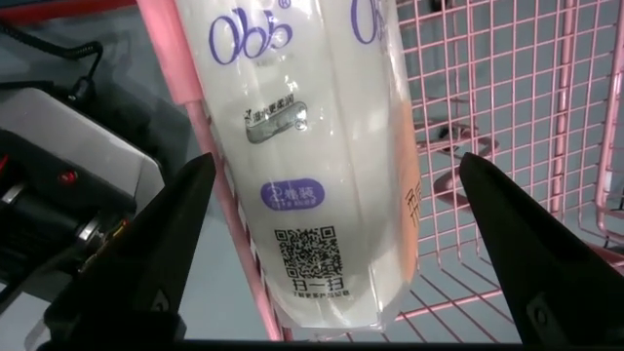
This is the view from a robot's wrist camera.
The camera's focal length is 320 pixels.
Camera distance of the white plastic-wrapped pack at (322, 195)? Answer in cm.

Approximately 12 centimetres.

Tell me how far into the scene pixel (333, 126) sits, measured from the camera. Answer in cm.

It's 12 centimetres away.

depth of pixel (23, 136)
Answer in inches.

The camera is 23 inches from pixel (23, 136).

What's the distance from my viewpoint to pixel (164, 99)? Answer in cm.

Estimated at 79 centimetres.

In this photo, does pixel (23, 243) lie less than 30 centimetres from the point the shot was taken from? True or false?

false

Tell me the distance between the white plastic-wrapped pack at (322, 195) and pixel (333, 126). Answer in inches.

I'd say 1 inch.

